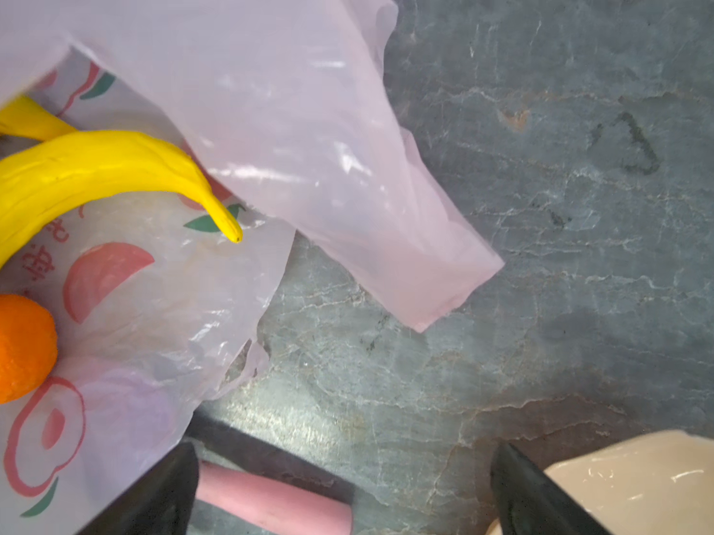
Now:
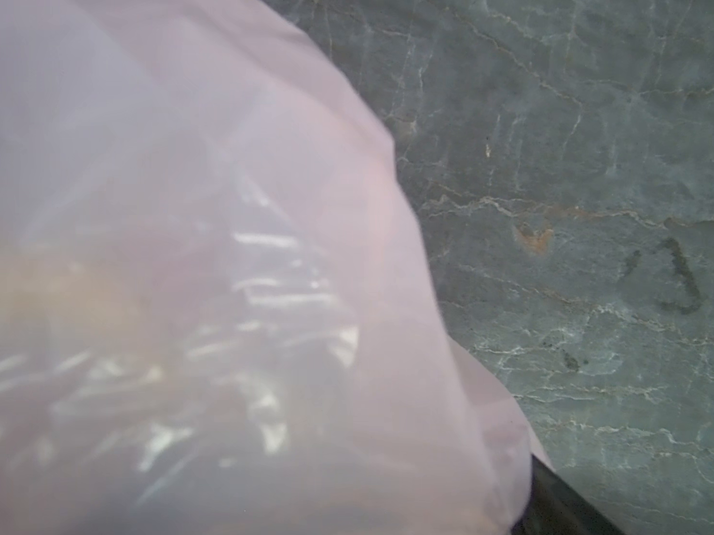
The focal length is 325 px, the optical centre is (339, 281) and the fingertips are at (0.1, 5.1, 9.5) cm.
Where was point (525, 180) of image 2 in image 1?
[503, 72]
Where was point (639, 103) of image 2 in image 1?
[585, 9]
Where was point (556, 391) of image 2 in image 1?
[547, 246]
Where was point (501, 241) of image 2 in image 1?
[489, 122]
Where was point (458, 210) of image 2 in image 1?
[453, 99]
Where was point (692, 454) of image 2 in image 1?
[671, 298]
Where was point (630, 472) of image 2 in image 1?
[620, 316]
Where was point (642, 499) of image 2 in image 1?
[634, 342]
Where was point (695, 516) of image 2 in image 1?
[684, 356]
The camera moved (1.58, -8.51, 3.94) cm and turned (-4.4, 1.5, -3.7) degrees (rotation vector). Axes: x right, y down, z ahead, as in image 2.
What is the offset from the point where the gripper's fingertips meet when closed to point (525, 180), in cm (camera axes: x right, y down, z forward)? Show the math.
In image 1: (503, 72)
Lens distortion: small, but non-square pixels can throw off triangulation
Estimated depth ≈ 15.7 cm
Right of the camera ≈ 9.0 cm
Down from the camera ≈ -4.6 cm
Offset = (right, down, depth) − fingertips = (9.0, -4.6, 15.7) − (0.1, 5.1, 9.5) = (8.9, -9.7, 6.2) cm
Between the fingers? no
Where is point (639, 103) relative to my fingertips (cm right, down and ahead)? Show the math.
In image 1: (585, 9)
Lens distortion: small, but non-square pixels can throw off triangulation
Estimated depth ≈ 15.5 cm
Right of the camera ≈ 14.4 cm
Down from the camera ≈ -7.9 cm
Offset = (right, down, depth) − fingertips = (14.4, -7.9, 15.5) − (0.1, 5.1, 9.5) = (14.3, -13.0, 6.0) cm
Between the fingers? no
